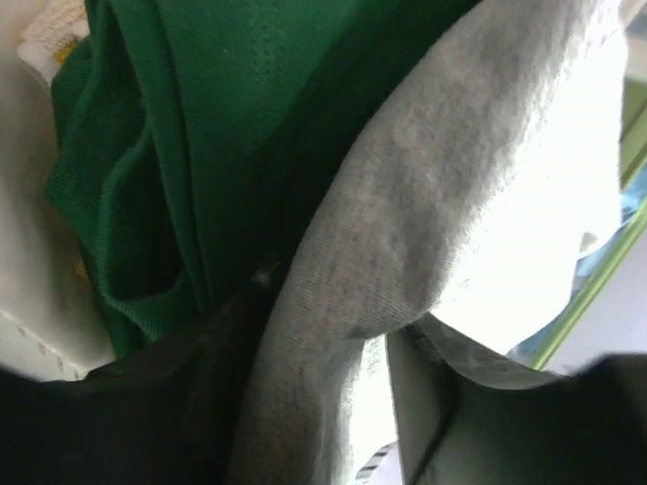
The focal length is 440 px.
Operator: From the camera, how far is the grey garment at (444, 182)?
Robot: I'd estimate 9.5 centimeters.
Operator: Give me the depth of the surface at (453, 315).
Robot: Around 18.6 centimeters.
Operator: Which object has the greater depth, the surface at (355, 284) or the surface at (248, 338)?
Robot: the surface at (248, 338)
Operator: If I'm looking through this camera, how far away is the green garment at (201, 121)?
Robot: Approximately 9.0 centimeters.
